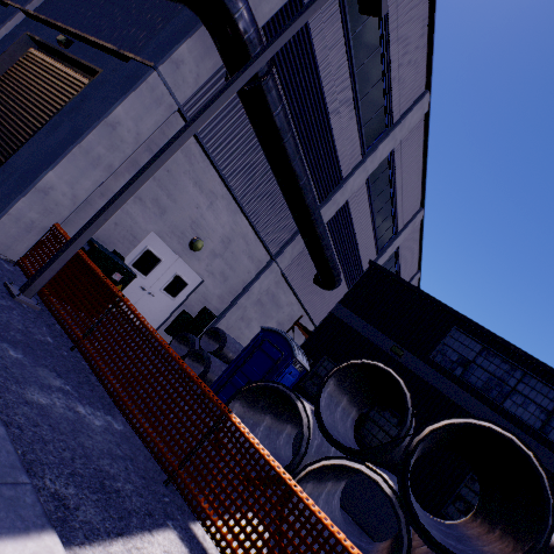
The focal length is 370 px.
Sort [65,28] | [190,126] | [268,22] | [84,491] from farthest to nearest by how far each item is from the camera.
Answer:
[65,28]
[268,22]
[190,126]
[84,491]

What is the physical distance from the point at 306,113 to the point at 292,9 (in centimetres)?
280

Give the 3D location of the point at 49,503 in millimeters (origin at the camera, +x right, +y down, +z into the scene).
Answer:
(-1967, 1962, 3099)

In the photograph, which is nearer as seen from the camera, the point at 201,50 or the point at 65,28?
the point at 201,50

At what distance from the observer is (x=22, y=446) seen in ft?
11.4

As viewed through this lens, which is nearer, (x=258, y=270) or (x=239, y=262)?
(x=239, y=262)

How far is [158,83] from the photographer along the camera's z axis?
8.48 meters

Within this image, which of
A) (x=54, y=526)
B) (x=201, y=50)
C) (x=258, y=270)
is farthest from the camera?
(x=258, y=270)

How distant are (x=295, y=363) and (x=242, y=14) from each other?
8337mm

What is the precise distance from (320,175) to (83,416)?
474 inches

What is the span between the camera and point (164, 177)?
9921 millimetres

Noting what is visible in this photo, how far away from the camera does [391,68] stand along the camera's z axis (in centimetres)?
1428

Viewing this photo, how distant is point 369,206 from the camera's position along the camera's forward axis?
18.6 metres

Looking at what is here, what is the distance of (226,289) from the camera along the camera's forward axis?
14.0 metres

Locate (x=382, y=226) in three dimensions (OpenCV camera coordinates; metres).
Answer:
(5.94, -2.78, 21.17)

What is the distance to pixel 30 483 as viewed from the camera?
9.65 ft

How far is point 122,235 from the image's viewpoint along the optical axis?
32.5ft

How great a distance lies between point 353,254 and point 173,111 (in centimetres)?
1311

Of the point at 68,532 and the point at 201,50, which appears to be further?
the point at 201,50

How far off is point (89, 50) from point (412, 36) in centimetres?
1095

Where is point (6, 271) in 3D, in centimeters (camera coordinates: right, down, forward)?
(-530, -8, 742)

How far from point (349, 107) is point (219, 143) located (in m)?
5.71

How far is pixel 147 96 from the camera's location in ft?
27.7
